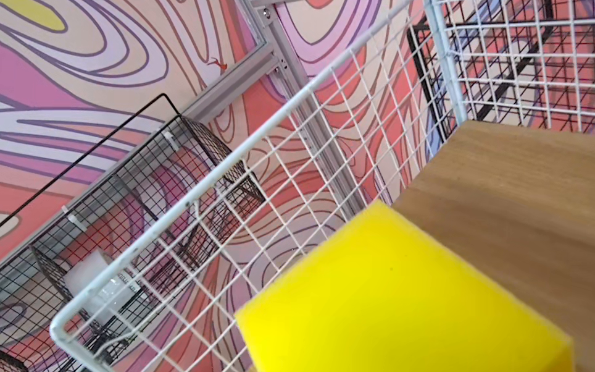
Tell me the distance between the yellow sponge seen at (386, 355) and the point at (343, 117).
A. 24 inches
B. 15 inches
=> A.
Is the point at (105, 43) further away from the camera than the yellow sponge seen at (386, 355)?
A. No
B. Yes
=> B.
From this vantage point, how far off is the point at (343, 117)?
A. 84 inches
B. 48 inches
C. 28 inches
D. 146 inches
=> C.
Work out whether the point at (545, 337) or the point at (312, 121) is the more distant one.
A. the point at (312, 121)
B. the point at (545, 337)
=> A.
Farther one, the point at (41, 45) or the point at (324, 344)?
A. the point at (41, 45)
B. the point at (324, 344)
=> A.
